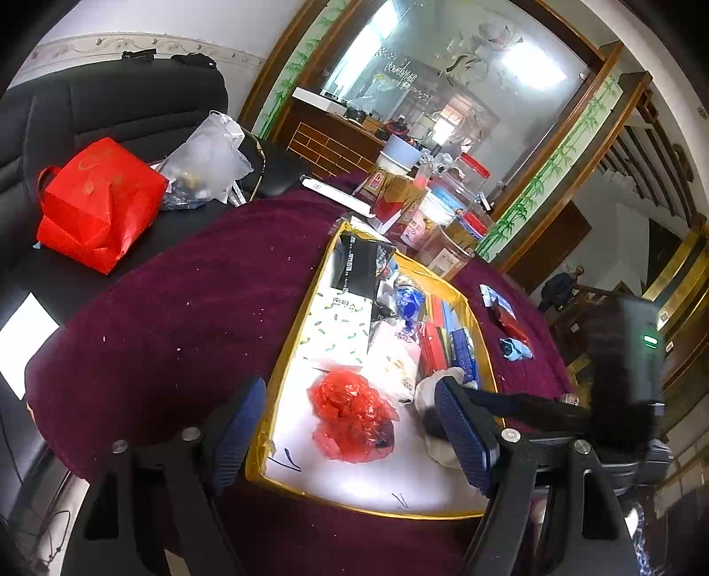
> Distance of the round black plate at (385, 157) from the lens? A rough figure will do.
Not in frame.
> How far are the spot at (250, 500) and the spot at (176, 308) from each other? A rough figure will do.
6 inches.
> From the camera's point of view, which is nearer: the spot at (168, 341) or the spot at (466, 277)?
The spot at (168, 341).
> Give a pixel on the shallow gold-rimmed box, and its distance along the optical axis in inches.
(288, 355), 7 inches
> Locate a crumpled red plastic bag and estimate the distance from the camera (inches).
(352, 417), 7 inches
